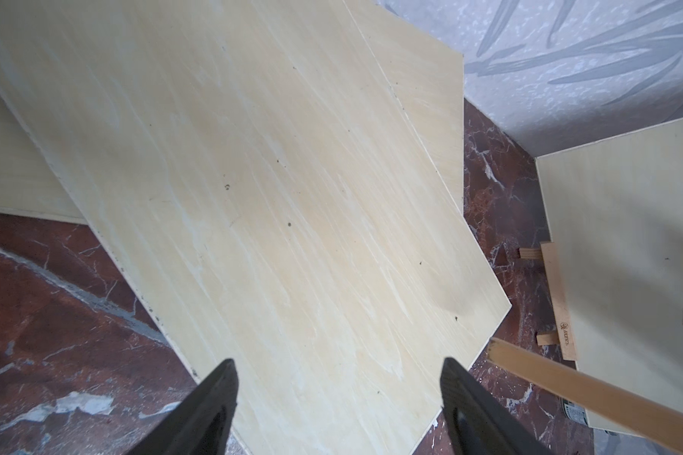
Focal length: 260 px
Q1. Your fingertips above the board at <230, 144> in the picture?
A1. No.

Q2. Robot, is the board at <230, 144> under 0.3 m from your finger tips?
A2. Yes.

